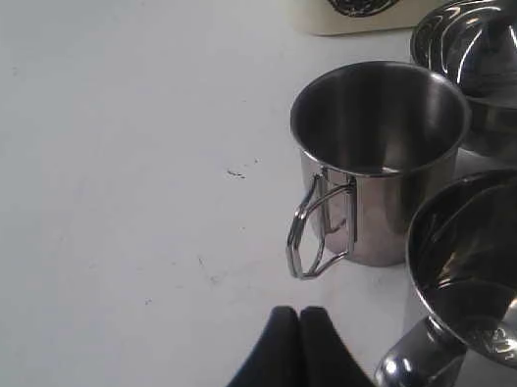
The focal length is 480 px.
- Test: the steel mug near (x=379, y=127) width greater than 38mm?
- Yes.
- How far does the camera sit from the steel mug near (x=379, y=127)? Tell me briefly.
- It's roughly 281mm from the lens.
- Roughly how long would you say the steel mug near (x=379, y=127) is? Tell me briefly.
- It's about 105mm long.
